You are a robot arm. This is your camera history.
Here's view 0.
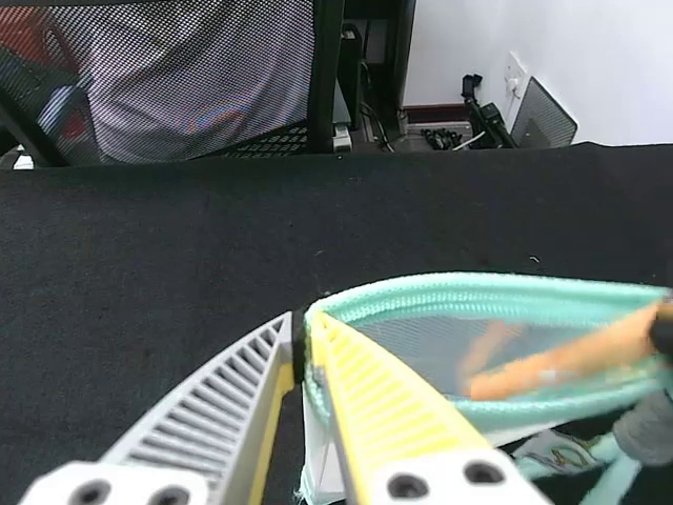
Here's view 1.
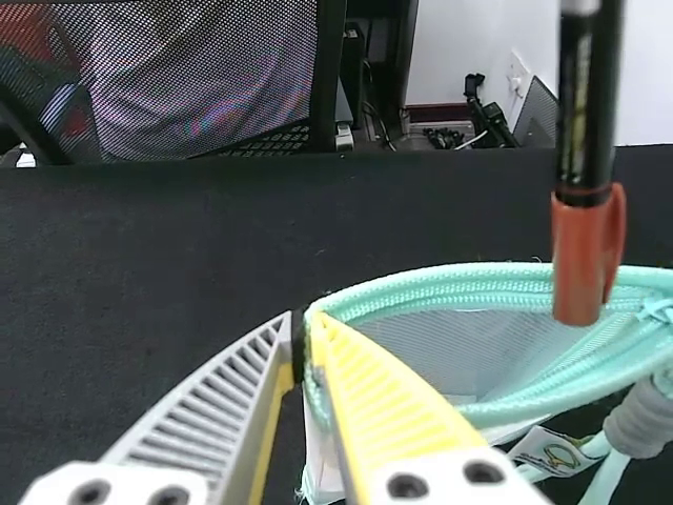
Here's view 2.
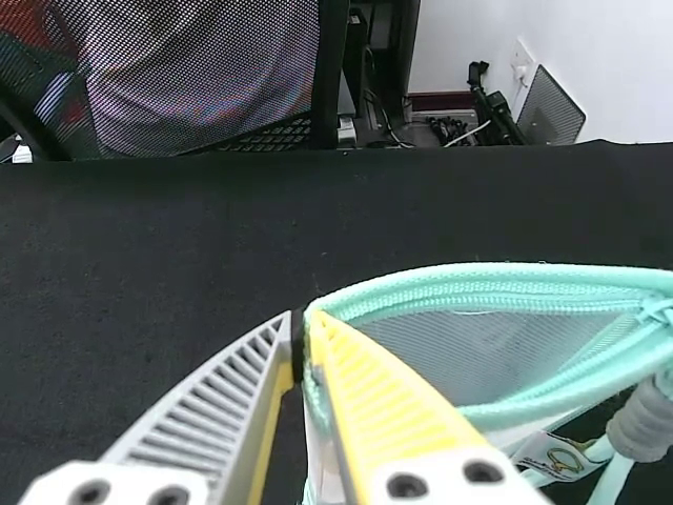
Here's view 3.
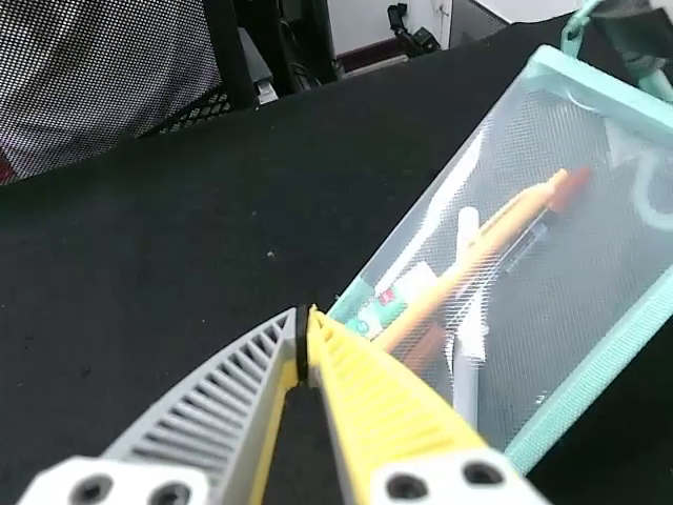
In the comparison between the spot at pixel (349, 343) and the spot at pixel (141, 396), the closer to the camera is the spot at pixel (349, 343).
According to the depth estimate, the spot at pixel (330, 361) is 12 cm from the camera.
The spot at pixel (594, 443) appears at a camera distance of 24 cm.
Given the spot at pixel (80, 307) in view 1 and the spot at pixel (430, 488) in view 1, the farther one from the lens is the spot at pixel (80, 307) in view 1.
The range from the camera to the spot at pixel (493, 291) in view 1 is 15 cm.
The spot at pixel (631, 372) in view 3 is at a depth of 26 cm.
